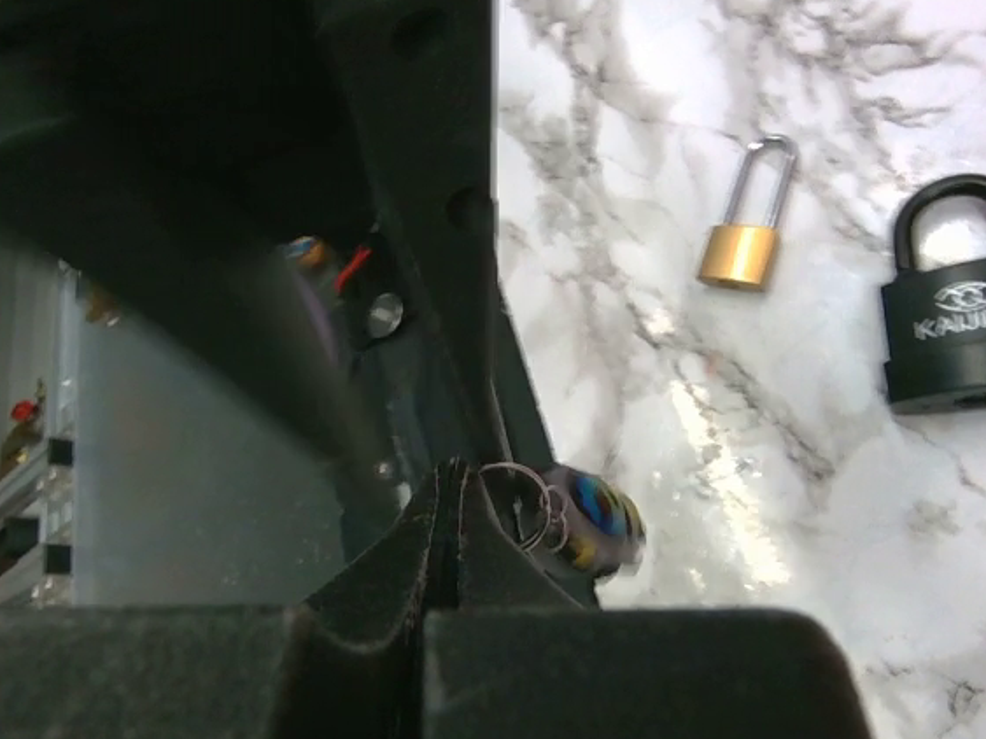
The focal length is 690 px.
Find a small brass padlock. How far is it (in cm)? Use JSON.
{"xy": [741, 253], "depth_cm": 30.0}
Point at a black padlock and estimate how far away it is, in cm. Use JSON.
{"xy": [962, 331], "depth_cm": 23.0}
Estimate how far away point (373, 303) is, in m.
0.460
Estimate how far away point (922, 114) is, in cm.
27.9
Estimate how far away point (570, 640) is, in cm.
3.3
